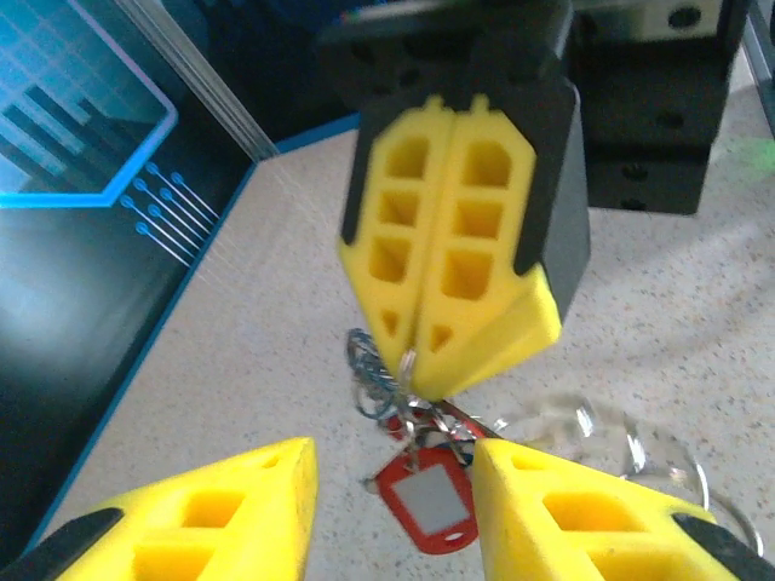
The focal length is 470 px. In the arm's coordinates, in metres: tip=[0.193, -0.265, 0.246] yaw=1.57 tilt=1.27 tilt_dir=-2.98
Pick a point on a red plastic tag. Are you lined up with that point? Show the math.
Red plastic tag: at (429, 499)
Spot straight below the gripper: (454, 510)
Gap right in the image: about -0.006 m
Gap up in the image: about 0.003 m
Image right, in the arm's axes = (cos(yaw), sin(yaw)) = (cos(1.57), sin(1.57)) = (0.001, 1.000)
Image up, in the arm's axes = (-sin(yaw), cos(yaw)) = (-1.000, 0.001)
Move = gap right * image right + gap up * image up = -0.006 * (0.001, 1.000) + 0.003 * (-1.000, 0.001) = (-0.003, -0.006) m
Goal = tip + move = (0.193, -0.265) + (-0.003, -0.006) = (0.190, -0.271) m
Distance to move = sqrt((-0.003)^2 + (-0.006)^2) = 0.007 m
Lined up (within 0.02 m)? 0.007 < 0.02, so yes
